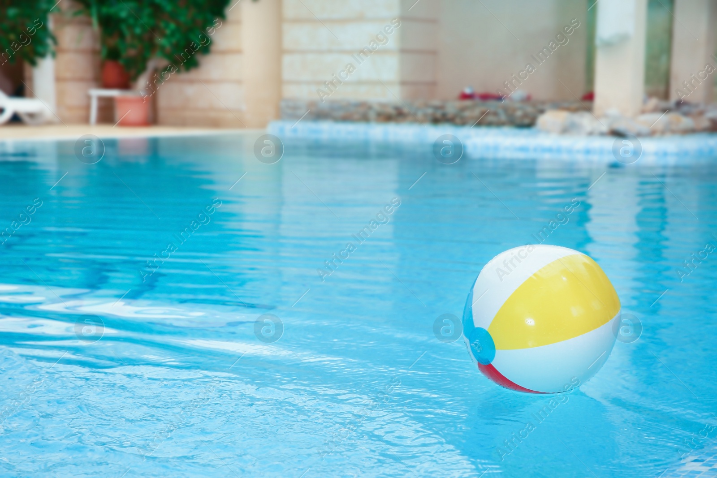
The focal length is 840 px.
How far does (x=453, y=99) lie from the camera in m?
15.9

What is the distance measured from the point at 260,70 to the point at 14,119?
5.57 m

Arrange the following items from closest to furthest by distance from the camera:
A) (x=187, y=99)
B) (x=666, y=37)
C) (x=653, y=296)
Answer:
(x=653, y=296) → (x=666, y=37) → (x=187, y=99)

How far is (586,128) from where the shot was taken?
12.3 metres

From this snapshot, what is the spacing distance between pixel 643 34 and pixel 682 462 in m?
11.2

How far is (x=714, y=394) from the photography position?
248cm

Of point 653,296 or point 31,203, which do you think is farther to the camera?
point 31,203

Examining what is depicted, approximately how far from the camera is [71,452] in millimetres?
2041

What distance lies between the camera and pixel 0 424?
7.25 feet

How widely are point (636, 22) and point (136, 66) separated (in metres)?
10.1

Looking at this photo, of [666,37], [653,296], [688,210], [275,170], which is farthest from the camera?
[666,37]

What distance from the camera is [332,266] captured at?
4.26 metres

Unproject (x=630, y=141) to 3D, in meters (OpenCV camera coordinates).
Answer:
(3.78, -1.35, 11.59)

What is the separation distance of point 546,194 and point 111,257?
3.81 m

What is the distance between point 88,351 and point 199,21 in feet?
49.2

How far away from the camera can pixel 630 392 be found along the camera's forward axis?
2.51 m

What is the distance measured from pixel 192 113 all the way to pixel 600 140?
9.26m

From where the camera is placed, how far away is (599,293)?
7.93 feet

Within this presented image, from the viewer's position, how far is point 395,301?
358cm

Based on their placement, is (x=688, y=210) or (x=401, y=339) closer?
(x=401, y=339)

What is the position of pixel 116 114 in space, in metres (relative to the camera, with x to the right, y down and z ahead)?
(-5.11, -2.63, 17.67)

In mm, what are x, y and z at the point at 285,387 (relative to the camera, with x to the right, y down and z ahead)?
(-220, 450, 2529)

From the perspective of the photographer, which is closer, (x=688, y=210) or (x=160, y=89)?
(x=688, y=210)
